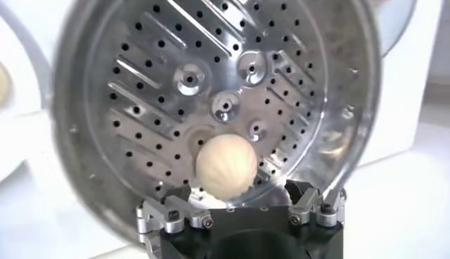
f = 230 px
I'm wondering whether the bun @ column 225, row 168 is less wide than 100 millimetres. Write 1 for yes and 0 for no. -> 1
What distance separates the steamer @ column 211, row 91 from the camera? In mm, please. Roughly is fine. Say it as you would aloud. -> Two hundred fifty millimetres
